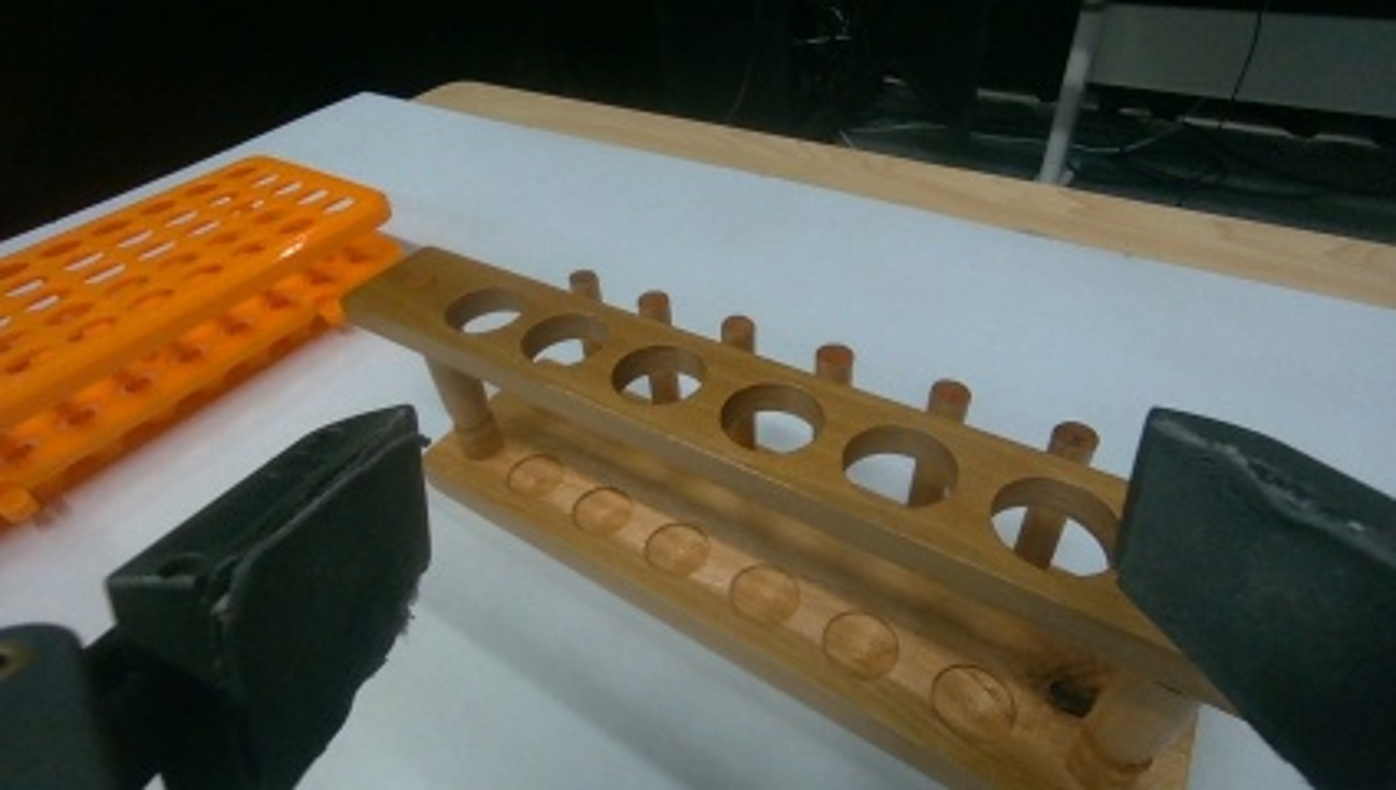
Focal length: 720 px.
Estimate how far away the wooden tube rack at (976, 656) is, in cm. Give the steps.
Real size: about 22.4 cm
Edge pixels: (409, 258), (1192, 706)
Size in the image = sqrt((1192 - 409)^2 + (706 - 258)^2) = 902 px
Depth = focal length * real size / size in the image = 720 * 22.4 / 902 = 17.9 cm
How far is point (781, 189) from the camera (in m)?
0.418
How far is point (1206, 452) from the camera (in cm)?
7.2
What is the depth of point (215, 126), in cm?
107.8
